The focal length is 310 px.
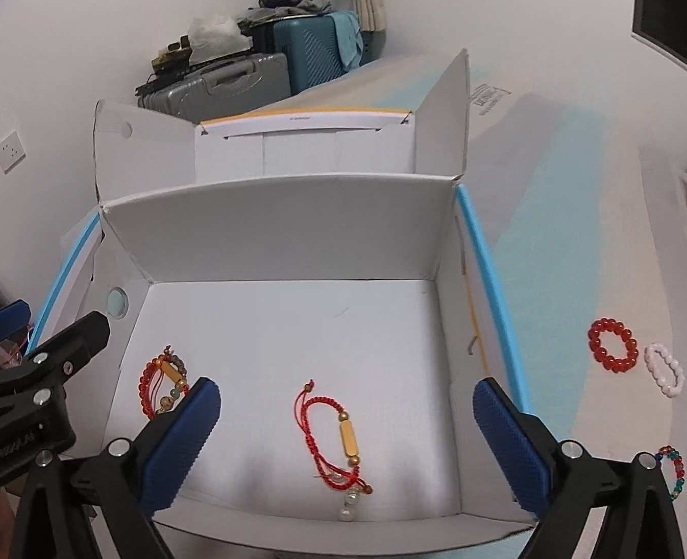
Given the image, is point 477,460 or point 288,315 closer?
point 477,460

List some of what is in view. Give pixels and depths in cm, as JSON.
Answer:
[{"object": "open cardboard box", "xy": [291, 228], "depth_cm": 26.9}, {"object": "bed", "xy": [597, 249], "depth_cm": 35.8}]

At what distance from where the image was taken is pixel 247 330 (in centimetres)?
28.7

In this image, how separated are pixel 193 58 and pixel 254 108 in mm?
266

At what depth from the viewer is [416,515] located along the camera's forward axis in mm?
176

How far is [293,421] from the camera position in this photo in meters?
0.23

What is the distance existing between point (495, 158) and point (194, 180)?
548 mm

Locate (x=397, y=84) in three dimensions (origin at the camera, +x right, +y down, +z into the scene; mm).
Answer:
(166, -615, 840)

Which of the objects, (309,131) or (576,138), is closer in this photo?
(309,131)

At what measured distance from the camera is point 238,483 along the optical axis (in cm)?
19.7

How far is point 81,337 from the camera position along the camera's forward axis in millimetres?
100

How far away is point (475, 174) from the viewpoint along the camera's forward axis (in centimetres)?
48.4

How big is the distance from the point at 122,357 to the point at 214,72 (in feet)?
2.63

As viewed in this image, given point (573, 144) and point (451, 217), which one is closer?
point (451, 217)

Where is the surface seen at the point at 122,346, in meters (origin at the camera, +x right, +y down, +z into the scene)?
(-0.238, 0.068, 0.271)

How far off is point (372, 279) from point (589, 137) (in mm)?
888

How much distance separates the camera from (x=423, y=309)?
29.1 centimetres

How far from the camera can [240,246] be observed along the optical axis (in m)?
0.29
